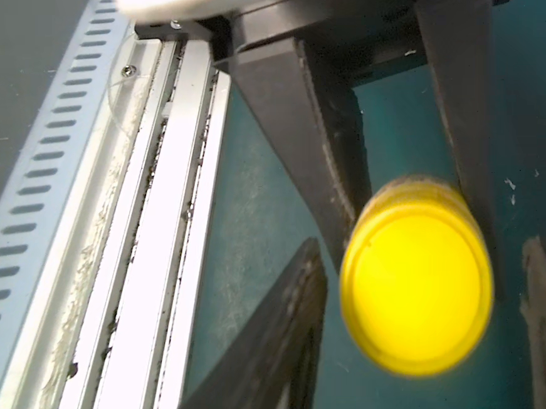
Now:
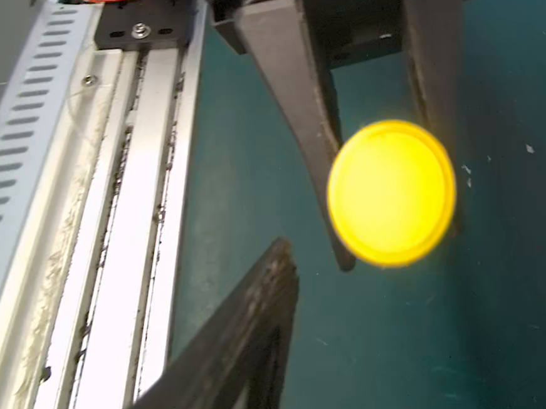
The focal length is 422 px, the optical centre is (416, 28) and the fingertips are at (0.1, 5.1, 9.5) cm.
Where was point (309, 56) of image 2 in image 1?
[315, 108]
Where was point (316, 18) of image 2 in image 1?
[325, 50]
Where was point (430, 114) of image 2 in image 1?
[458, 162]
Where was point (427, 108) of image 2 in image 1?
[454, 153]
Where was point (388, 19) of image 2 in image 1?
[412, 36]
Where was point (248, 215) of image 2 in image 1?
[277, 215]
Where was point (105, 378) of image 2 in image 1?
[126, 380]
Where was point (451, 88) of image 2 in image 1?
[477, 138]
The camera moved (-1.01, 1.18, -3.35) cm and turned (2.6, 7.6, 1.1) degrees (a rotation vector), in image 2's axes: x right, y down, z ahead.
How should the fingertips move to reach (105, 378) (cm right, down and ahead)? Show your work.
Match in image 1: (126, 380)
Lens distortion: small
With the camera's turn undone = (126, 380) rotated by (-2.6, -7.6, -1.1) degrees = (27, 464)
Parallax in y = 464 - 378 = 86 px
Pixels from centre = 464 - 28 = 436 px
Depth = (focal length * move down - pixels from centre * move ahead) / parallax = (422 * 1.18 - 436 * (-3.35)) / 86 = (497.96 - (-1460.6)) / 86 = 1958.56 / 86 = 22.8 cm
Right of the camera: about -16.9 cm
Down from the camera: about 17.7 cm
Offset = (right, down, depth) - fingertips = (-16.9, 17.7, 22.8) - (0.1, 5.1, 9.5) = (-17.0, 12.6, 13.3) cm
Between the fingers? no
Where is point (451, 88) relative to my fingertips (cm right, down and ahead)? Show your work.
Match in image 1: (477, 138)
Lens distortion: small
With the camera's turn undone = (477, 138) rotated by (-2.6, -7.6, -1.1) degrees = (423, 157)
Parallax in y = 157 - 88 = 69 px
Pixels from centre = 157 - 28 = 129 px
Depth = (focal length * move down - pixels from centre * move ahead) / parallax = (422 * 1.18 - 129 * (-3.35)) / 69 = (497.96 - (-432.15)) / 69 = 930.11 / 69 = 13.5 cm
Right of the camera = (x - centre x) * depth / focal length = (451 - 416) * 13.5 / 422 = 1.1 cm
Down from the camera = (y - centre y) * depth / focal length = (88 - 28) * 13.5 / 422 = 1.9 cm
Offset = (right, down, depth) - fingertips = (1.1, 1.9, 13.5) - (0.1, 5.1, 9.5) = (1.0, -3.2, 4.0) cm
Between the fingers? no
